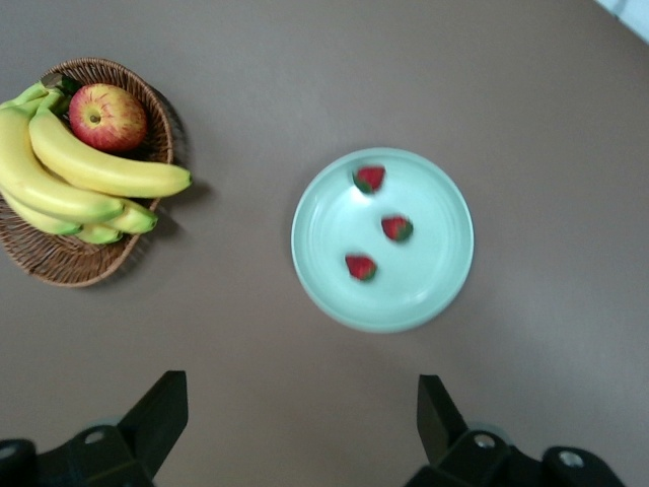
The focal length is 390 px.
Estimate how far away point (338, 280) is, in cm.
45.8
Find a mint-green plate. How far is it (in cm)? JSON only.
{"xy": [422, 273], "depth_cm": 44.7}
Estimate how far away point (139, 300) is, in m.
0.505
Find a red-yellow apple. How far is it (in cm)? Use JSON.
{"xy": [106, 117], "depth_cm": 41.0}
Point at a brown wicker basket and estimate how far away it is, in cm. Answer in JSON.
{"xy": [62, 261], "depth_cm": 49.8}
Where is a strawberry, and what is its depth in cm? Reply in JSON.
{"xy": [368, 178], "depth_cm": 42.6}
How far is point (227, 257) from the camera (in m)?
0.483
